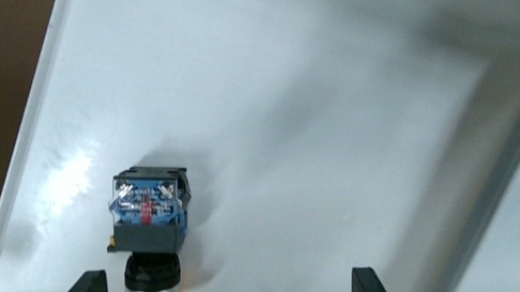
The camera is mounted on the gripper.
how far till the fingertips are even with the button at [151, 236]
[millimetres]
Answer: 56mm.
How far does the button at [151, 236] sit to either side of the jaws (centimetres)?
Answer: Left 4.5cm.
